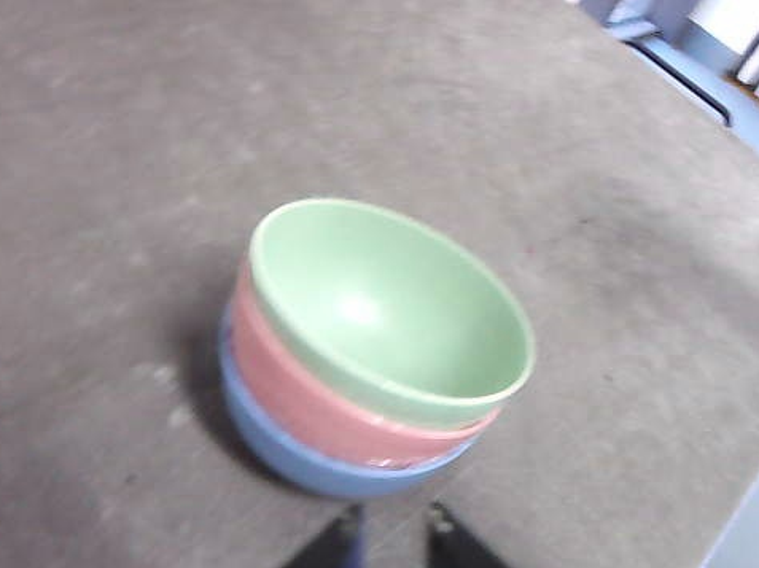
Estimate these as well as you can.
[INFO] the blue bowl located at (322, 474) left/right of gripper: left
[INFO] Euclidean distance to the green bowl located at (381, 304) from fingertips (centimeters): 31.4
